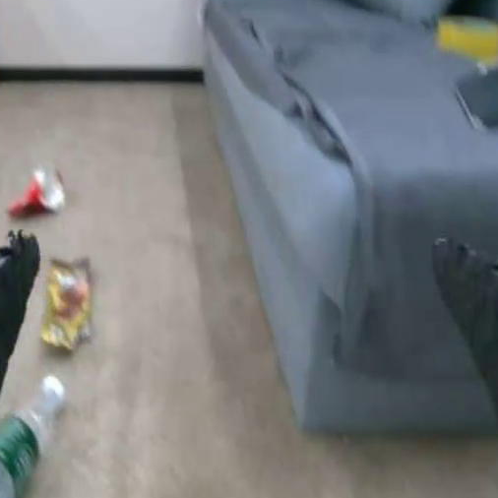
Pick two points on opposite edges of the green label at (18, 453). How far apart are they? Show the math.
Actual size ≈ 4.5 cm
Edges: (2, 464), (37, 442)
Size in pixels = √((37 - 2)² + (464 - 442)²) = 41 px
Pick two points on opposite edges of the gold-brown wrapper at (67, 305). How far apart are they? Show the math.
Actual size ≈ 8.0 cm
Edges: (45, 303), (90, 308)
Size in pixels = √((90 - 45)² + (308 - 303)²) = 45 px
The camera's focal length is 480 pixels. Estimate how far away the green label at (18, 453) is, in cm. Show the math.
Distance from the camera = focal length · actual size / size in pixels = 480 · 4.5 / 41 = 52.7 cm
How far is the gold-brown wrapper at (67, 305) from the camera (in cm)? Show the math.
Distance from the camera = focal length · actual size / size in pixels = 480 · 8.0 / 45 = 85.3 cm
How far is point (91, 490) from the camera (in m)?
0.597
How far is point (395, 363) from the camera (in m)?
0.532
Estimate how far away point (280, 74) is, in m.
0.746
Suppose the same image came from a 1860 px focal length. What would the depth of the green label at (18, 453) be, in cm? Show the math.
Distance from the camera = focal length · actual size / size in pixels = 1860 · 4.5 / 41 = 204.1 cm
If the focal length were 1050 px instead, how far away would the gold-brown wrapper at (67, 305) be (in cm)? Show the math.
Distance from the camera = focal length · actual size / size in pixels = 1050 · 8.0 / 45 = 186.7 cm
